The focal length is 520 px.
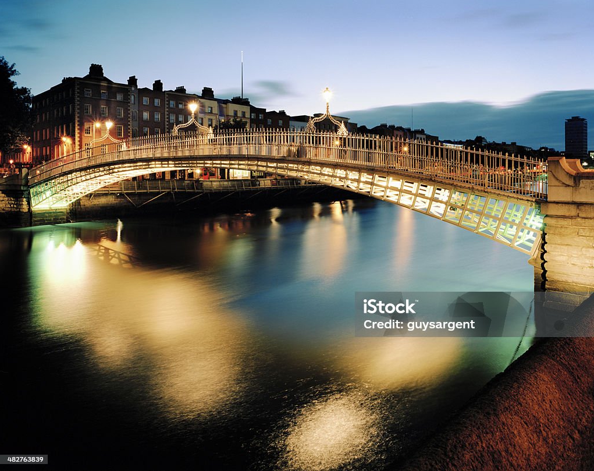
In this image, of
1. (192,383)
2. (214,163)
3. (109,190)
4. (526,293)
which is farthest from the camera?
(109,190)

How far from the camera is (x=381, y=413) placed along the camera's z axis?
25.7 feet

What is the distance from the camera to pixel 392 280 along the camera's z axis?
60.8 ft

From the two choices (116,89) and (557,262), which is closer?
(557,262)

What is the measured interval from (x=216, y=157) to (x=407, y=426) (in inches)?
686

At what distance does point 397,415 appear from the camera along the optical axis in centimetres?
775

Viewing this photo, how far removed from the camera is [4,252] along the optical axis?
2484cm

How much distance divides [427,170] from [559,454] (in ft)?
38.9

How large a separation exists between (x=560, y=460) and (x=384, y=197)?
14.0 metres

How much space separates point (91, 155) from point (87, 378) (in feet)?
91.5

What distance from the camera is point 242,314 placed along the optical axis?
557 inches

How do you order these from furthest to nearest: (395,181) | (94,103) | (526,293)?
1. (94,103)
2. (395,181)
3. (526,293)

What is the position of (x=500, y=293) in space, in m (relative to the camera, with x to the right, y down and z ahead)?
(6.12, 1.74, 15.65)

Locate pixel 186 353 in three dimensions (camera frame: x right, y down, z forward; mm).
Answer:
(-2281, 2437, 10718)

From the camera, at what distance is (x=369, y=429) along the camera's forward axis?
7.34 metres

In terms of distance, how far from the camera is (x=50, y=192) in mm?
35335

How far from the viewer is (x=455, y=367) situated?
31.6ft

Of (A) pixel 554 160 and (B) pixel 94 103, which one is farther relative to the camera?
(B) pixel 94 103

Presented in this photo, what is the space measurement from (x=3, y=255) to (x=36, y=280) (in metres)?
6.38

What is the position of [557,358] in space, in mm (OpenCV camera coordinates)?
(2698, 1279, 5388)

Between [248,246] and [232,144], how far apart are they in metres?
6.75

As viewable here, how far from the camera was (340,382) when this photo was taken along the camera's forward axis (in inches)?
355

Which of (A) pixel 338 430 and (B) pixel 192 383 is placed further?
(B) pixel 192 383
